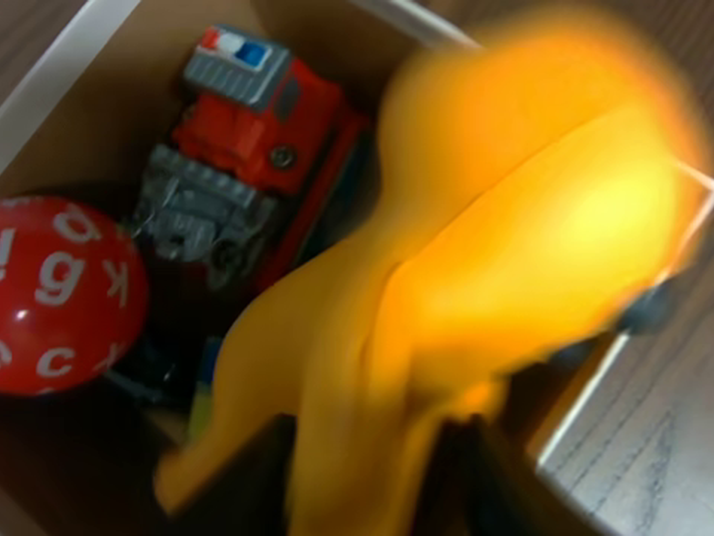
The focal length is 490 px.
Would the red lettered ball come within reach after the fingertips travel 5.9 centimeters straight toward it?
Options: Yes | No
No
Where is the red lettered ball relative to the yellow toy in the image, left or right?
Options: right | left
left
For the gripper to move toward the yellow toy, is the correct image-space direction up or down?
Options: up | down
up
Depth check: is the yellow toy closer to or farther from the camera than the red lettered ball is? Answer closer or farther.
Options: closer | farther
closer
